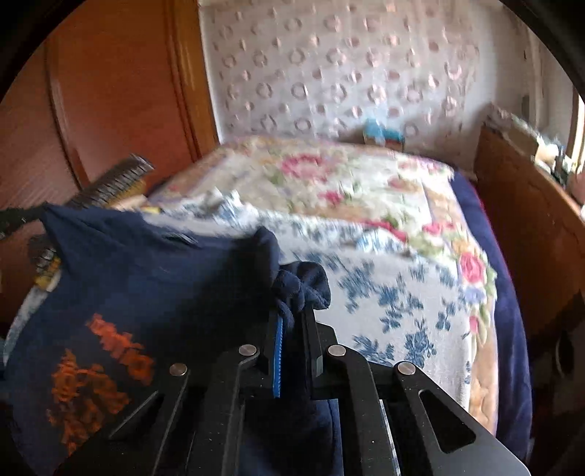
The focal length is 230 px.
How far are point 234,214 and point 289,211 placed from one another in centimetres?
17.0

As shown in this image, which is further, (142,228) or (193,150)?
(193,150)

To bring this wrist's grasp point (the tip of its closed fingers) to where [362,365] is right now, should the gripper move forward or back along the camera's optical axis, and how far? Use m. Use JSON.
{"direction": "back", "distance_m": 0.063}

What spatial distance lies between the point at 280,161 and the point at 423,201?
665 mm

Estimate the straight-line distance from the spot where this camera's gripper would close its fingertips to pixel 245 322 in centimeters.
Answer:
4.2

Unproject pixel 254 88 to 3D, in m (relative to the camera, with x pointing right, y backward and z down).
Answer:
(-0.298, -1.572, -1.368)

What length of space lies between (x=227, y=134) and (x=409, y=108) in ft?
5.39

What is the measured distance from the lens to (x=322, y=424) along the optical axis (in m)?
0.10

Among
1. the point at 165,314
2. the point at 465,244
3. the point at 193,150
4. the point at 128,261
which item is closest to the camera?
the point at 165,314

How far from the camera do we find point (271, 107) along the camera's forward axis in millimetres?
1657

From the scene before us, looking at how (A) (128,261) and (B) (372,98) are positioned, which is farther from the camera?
(B) (372,98)

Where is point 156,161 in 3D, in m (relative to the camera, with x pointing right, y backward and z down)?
(-0.663, -0.934, -0.438)

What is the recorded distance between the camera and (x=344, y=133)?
1636 mm

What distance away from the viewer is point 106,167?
0.68 m

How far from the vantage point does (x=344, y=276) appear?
200 millimetres

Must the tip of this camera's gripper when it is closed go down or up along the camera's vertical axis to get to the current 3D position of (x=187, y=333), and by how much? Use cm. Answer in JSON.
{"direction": "down", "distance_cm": 3.0}

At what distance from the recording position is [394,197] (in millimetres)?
747

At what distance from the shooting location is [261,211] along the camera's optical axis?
70.7 centimetres

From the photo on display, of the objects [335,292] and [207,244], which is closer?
[335,292]

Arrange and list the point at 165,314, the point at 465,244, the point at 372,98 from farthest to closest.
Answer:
the point at 372,98
the point at 465,244
the point at 165,314

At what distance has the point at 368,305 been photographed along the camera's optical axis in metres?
0.18

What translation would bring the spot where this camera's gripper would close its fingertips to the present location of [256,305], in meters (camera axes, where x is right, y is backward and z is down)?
(-0.025, -0.031, 0.004)

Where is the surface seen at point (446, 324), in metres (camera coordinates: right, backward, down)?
(0.134, -0.152, 0.064)

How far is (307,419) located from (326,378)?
64 millimetres

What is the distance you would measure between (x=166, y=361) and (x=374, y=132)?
175.1cm

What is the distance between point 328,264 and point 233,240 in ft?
0.33

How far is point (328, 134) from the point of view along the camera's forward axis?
168.5cm
